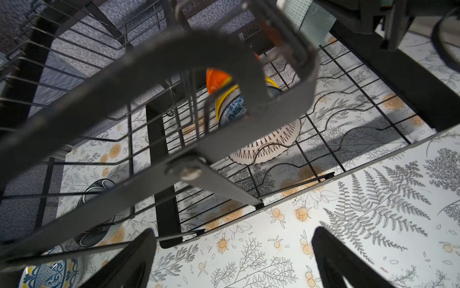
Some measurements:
the white lattice bowl at (268, 147) L/R of the jaws = right
jaw tips to the white lattice bowl at (268, 147) forward along the tool axis (inches) = 7.3
